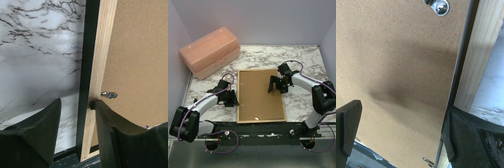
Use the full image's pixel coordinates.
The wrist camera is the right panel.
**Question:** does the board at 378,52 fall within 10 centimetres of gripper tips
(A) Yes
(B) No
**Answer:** (A) Yes

